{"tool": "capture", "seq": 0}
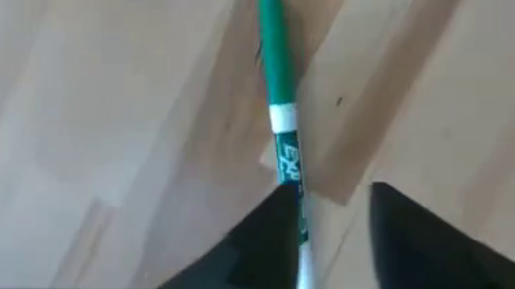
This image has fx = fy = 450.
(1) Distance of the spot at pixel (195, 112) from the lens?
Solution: Roughly 19.5cm
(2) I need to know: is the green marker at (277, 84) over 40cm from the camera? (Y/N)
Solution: N
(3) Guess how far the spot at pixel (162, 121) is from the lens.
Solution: Roughly 19.6cm
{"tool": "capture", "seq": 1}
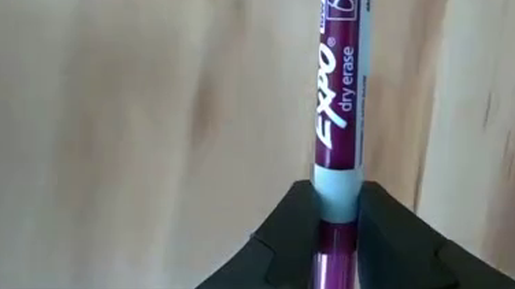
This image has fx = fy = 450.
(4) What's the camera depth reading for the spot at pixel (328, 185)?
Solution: Roughly 9.1cm
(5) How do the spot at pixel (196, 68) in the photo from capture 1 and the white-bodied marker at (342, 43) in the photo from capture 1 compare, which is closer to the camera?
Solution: The white-bodied marker at (342, 43) in the photo from capture 1
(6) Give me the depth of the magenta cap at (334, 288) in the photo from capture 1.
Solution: Roughly 8.9cm
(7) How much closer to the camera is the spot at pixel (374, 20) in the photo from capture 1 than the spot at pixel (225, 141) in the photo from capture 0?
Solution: 4.5cm
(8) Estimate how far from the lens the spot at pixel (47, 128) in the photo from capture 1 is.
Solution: Roughly 14.9cm
